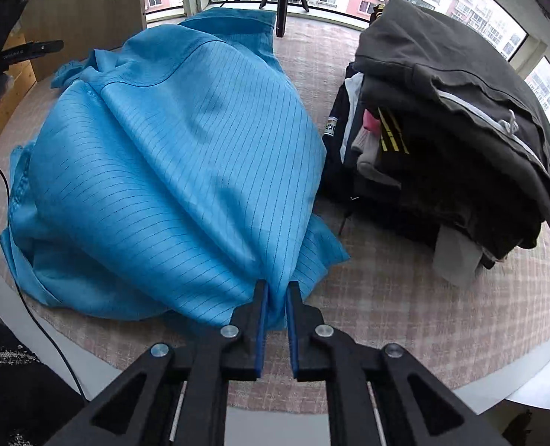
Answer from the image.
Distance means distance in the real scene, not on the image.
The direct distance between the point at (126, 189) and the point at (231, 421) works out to 19 centimeters.
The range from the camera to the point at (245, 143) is 15 centimeters.
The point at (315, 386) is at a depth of 15 centimeters.
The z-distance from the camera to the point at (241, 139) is 15 centimeters.
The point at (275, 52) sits 29 centimeters from the camera.
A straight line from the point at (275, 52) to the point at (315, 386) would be 42 centimeters long.
